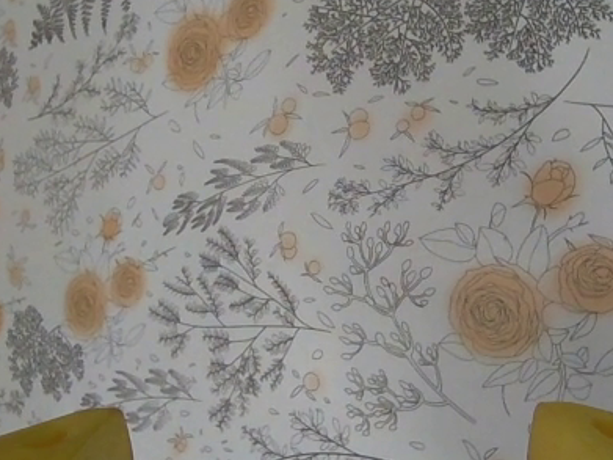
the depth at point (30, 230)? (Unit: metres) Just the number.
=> 0.427
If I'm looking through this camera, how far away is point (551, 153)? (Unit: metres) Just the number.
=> 0.240
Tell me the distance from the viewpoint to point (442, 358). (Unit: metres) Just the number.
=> 0.263
